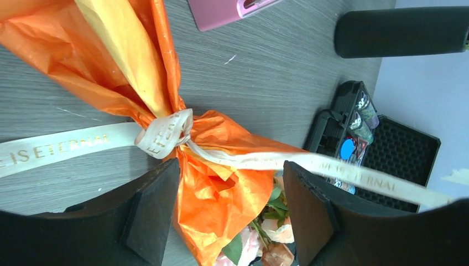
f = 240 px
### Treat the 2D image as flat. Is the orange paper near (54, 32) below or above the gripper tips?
Above

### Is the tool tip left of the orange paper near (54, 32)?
No

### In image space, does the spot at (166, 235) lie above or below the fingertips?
Below

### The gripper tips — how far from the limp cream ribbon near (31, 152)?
About 17.2 centimeters

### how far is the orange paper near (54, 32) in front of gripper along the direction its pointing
About 8.0 centimeters

